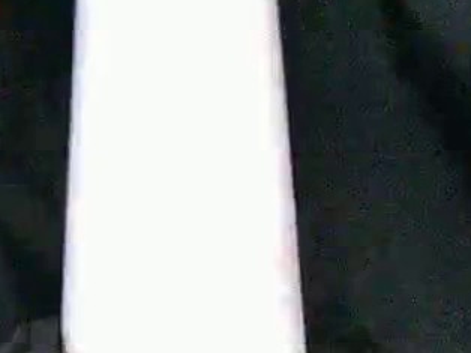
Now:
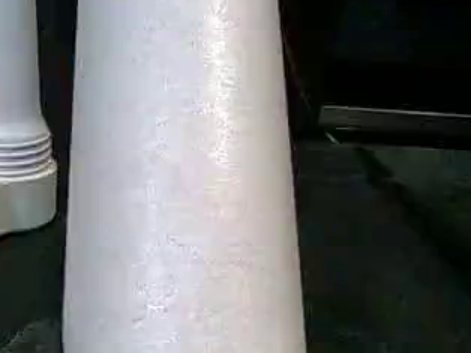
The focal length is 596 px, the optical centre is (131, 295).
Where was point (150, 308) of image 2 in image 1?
moved
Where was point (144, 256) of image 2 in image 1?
moved
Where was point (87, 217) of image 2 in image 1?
moved
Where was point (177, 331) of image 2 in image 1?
moved
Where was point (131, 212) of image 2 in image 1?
moved
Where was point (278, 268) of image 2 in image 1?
moved
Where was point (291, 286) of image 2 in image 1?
moved
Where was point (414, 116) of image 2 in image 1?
out of view
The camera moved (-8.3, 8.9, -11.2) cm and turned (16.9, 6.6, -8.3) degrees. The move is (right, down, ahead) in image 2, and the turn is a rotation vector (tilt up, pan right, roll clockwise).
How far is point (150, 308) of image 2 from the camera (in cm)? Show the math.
In image 1: it moved, so can't triangulate
Depth by eye ~ 9.1 cm
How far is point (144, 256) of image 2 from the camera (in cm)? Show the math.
In image 1: it moved, so can't triangulate
Depth by eye ~ 9.3 cm
